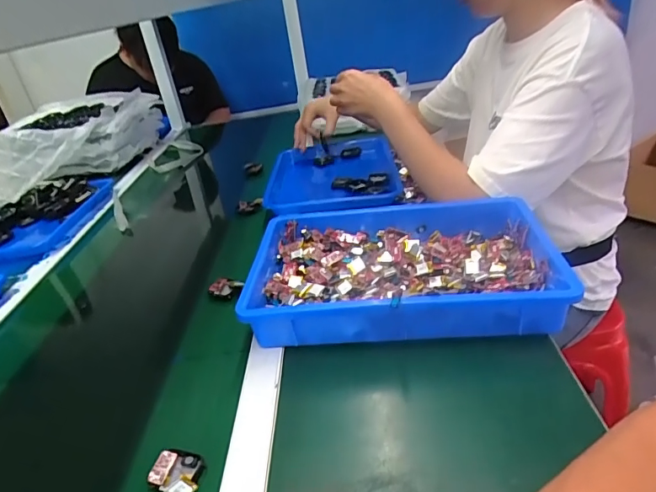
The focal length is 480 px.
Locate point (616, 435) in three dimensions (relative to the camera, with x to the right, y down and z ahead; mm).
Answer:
(213, 139, 353)

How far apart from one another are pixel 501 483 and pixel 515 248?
0.34m

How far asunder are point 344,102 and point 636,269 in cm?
135.4

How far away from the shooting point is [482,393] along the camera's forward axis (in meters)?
0.47

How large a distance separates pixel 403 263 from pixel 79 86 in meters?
1.57

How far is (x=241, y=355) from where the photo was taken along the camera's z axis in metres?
0.57

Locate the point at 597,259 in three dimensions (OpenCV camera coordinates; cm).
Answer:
(47.9, 2.5, 85.0)

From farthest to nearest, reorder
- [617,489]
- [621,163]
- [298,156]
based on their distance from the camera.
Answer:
[298,156] > [621,163] > [617,489]

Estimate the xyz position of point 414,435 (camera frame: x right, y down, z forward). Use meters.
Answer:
(0.078, 0.172, 0.433)

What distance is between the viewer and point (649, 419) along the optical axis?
1.156 ft

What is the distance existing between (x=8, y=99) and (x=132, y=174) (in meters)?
1.13

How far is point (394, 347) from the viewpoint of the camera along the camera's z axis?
0.54 meters

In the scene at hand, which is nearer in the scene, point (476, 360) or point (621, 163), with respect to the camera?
point (476, 360)

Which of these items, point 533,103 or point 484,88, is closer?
point 533,103

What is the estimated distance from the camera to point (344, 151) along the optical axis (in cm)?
106.0

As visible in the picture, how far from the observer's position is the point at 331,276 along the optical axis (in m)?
0.64

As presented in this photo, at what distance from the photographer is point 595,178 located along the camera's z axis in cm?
78.1

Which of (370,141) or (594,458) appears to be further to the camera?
(370,141)

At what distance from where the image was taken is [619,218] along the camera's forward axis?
0.84 m

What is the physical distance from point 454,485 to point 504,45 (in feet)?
2.38

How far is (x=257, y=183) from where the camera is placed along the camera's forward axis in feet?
3.66

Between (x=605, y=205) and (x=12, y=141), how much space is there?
52.13 inches

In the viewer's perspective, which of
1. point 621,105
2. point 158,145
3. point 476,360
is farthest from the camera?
point 158,145
